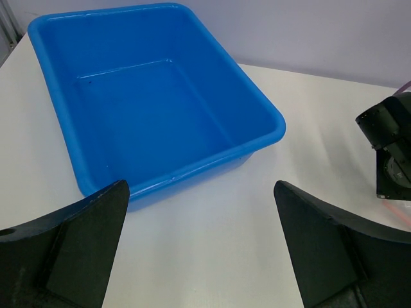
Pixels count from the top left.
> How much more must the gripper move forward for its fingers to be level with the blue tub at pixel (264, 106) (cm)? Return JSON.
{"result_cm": 24.4}
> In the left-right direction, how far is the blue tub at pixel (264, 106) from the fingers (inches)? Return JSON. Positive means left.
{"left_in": -3.7}
